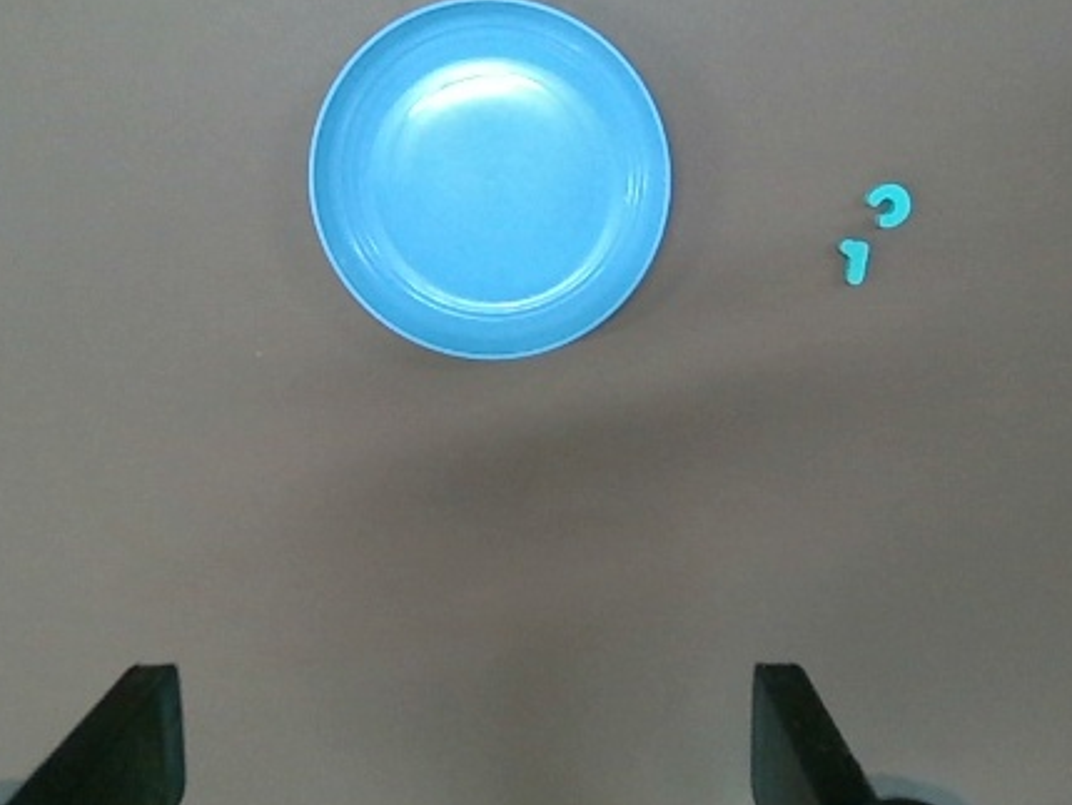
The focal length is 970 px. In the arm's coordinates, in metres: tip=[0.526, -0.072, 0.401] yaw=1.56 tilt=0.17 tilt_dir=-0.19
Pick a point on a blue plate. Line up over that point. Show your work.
Blue plate: at (492, 173)
Spot straight below the gripper: (533, 250)
Gap right in the image ≈ -0.022 m
Gap up in the image ≈ 0.044 m
Image right, in the arm's axes = (cos(yaw), sin(yaw)) = (cos(1.56), sin(1.56)) = (0.011, 1.000)
Image up, in the arm's axes = (-sin(yaw), cos(yaw)) = (-1.000, 0.011)
Move = gap right × image right + gap up × image up = -0.022 × (0.011, 1.000) + 0.044 × (-1.000, 0.011) = (-0.044, -0.022) m
Target = tip + move = (0.526, -0.072) + (-0.044, -0.022) = (0.482, -0.094) m
Distance to move = √((-0.044)² + (-0.022)²) = 0.049 m
Lined up already (within 0.02 m)? 0.049 ≥ 0.02, so no
